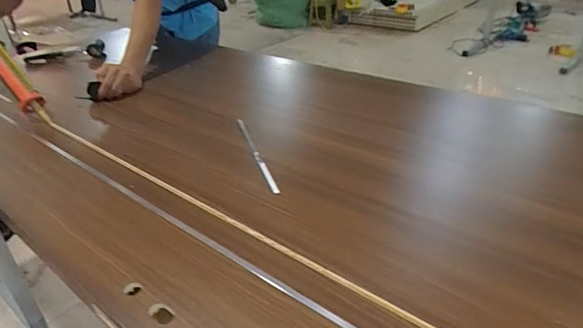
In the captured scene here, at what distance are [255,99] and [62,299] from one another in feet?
3.594

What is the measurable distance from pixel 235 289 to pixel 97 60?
1111mm

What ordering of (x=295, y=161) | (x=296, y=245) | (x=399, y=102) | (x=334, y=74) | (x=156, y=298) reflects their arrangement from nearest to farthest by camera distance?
(x=156, y=298), (x=296, y=245), (x=295, y=161), (x=399, y=102), (x=334, y=74)

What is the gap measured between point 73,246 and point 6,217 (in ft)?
0.545

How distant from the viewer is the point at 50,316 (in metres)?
1.407

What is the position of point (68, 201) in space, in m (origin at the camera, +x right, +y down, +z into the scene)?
(-0.360, 0.060, 0.631)

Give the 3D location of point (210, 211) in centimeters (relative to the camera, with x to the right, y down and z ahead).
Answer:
(-12.2, 7.2, 60.7)

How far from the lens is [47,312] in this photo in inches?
55.62

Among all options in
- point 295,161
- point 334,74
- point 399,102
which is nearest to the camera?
point 295,161

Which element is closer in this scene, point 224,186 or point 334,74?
point 224,186

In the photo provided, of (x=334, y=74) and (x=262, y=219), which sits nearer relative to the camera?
(x=262, y=219)

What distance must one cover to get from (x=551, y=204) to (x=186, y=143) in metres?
0.620

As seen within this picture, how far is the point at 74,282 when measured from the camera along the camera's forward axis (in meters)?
0.505

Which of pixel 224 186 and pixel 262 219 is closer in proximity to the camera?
pixel 262 219

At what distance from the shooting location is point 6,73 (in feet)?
2.871

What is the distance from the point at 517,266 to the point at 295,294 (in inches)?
10.45

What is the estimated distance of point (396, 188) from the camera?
2.127ft

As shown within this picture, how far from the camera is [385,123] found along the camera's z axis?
2.772 ft

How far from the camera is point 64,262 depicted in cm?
52.9

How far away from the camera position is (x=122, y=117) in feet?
2.988

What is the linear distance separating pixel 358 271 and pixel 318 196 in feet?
0.521

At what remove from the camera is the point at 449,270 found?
503 millimetres

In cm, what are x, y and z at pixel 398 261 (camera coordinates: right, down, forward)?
(13.1, 12.1, 51.9)
